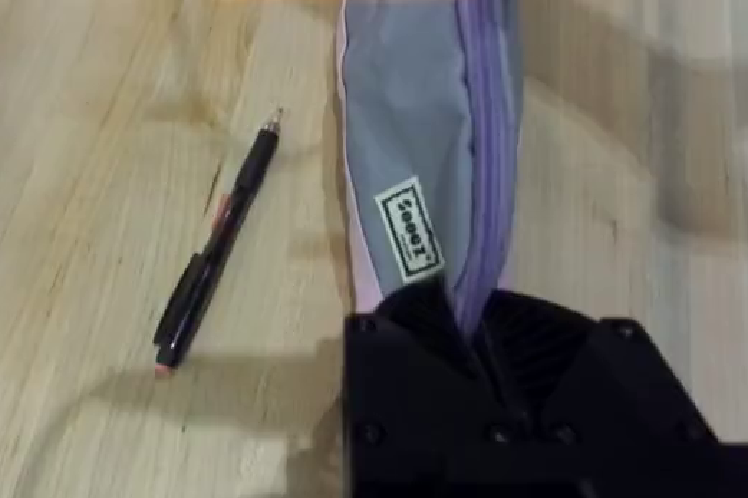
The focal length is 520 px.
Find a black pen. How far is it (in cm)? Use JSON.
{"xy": [217, 250], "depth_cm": 25.2}
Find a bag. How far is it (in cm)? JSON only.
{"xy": [418, 157], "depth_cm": 20.3}
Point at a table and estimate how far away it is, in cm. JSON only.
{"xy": [52, 286], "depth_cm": 24.7}
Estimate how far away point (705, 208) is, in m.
0.28
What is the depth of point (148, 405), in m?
0.23
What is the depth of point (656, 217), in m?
0.28
